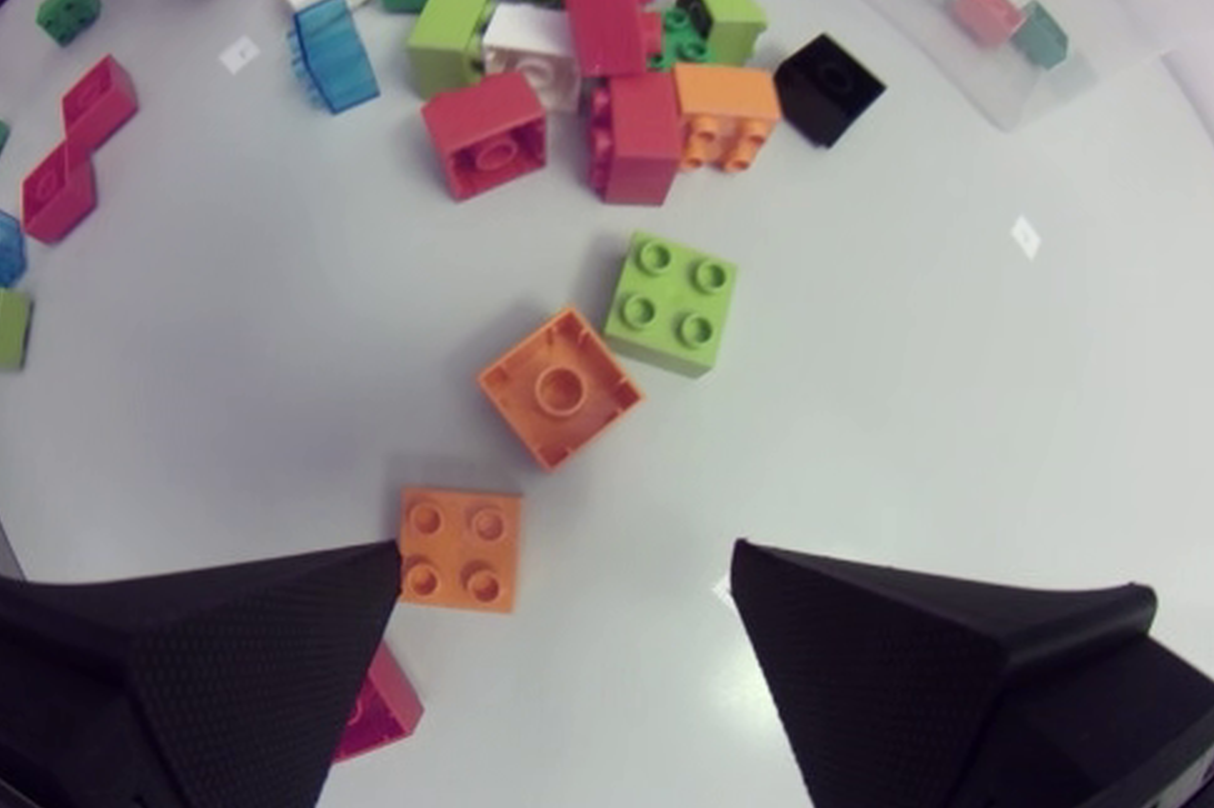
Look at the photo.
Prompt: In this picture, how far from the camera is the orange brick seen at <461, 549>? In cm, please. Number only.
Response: 14.2

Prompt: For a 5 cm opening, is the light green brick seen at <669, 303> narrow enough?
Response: yes

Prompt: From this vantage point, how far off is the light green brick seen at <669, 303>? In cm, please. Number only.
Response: 15.0

